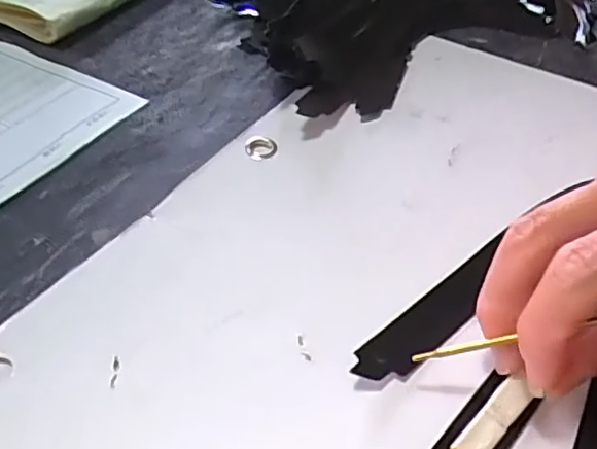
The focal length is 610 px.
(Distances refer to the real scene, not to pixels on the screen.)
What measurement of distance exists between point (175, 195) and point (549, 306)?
17.7 cm

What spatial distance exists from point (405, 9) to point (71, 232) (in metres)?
0.248

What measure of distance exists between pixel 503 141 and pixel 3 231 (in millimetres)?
245

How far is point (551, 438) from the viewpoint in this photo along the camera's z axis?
205mm

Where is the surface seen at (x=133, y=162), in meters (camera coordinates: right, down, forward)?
(-0.085, -0.032, 0.313)

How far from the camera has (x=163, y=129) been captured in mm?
334

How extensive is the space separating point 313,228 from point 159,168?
0.091 m

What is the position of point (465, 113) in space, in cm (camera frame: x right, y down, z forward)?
(9.2, -6.1, 33.3)

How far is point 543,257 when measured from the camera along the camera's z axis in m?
0.193

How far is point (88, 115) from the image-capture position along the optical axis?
1.134ft

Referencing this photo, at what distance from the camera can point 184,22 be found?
0.428 meters

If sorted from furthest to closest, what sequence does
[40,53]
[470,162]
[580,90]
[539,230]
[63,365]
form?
[40,53], [580,90], [470,162], [63,365], [539,230]

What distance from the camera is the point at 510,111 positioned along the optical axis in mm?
333

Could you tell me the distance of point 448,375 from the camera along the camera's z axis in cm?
21.9

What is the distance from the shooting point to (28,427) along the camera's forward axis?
0.674 feet

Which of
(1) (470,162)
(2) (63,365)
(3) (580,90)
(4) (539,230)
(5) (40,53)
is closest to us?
(4) (539,230)

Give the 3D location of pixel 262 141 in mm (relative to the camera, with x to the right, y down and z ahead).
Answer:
(-18, -43, 316)

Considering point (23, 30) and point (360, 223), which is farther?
point (23, 30)

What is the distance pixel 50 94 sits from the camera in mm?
363

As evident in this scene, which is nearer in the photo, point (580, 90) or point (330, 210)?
point (330, 210)

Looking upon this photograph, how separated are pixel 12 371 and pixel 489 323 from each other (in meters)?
0.170

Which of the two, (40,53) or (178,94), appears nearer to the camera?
(178,94)

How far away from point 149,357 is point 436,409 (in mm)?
106
